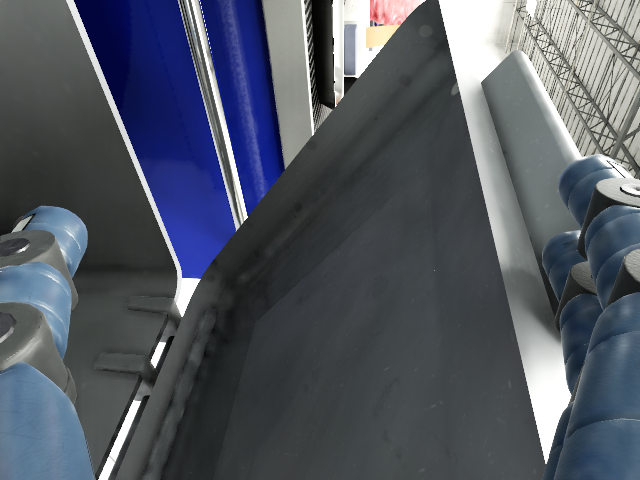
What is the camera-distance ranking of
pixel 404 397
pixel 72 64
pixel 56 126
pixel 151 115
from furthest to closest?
pixel 151 115
pixel 56 126
pixel 72 64
pixel 404 397

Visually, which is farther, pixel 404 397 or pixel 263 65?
pixel 263 65

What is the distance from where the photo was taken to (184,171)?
2.205ft

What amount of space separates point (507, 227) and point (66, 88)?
45.0cm

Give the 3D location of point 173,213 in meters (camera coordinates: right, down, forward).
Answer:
(-0.241, -0.044, 0.736)

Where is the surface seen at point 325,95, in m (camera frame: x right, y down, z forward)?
(0.007, -0.191, 0.591)

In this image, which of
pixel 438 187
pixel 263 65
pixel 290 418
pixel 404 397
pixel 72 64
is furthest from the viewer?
pixel 263 65

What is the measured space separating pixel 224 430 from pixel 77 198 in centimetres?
32.1

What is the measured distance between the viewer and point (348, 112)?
0.443 metres

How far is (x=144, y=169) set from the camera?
67.9cm

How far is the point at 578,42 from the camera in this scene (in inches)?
656.82

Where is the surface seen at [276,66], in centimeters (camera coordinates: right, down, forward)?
(-5.2, -20.7, 53.5)

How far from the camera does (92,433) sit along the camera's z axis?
1.588 feet

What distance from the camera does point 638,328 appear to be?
6.1cm

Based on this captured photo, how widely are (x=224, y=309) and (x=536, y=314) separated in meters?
0.547

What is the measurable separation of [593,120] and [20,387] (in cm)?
1842.9

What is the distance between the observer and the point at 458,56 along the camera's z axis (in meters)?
0.258

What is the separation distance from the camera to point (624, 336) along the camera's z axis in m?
0.060

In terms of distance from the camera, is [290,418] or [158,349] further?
[158,349]

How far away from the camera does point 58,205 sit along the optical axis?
1.793 ft

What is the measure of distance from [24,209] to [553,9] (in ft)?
78.093

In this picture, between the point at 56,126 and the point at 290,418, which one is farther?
the point at 56,126

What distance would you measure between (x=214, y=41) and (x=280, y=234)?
0.243 metres
